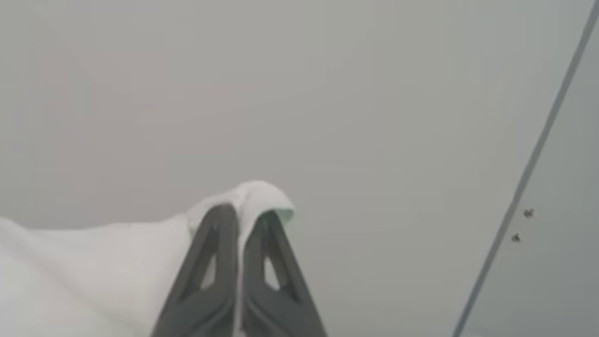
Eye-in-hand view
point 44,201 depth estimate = 0.556 metres
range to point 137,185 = 0.555 metres
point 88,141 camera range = 0.526 metres
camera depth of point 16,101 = 0.499 metres
